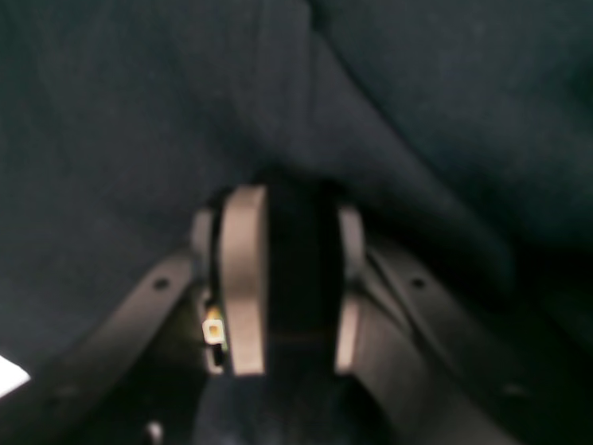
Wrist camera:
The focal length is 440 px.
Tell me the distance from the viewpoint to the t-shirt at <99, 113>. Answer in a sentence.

I'd say 128 mm.

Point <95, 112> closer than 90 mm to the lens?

no

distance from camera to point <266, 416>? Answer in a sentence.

I'd estimate 117 mm.

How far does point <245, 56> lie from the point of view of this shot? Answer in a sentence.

That's 110 mm.

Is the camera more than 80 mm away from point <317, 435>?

yes

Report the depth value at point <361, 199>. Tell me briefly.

105 mm from the camera.

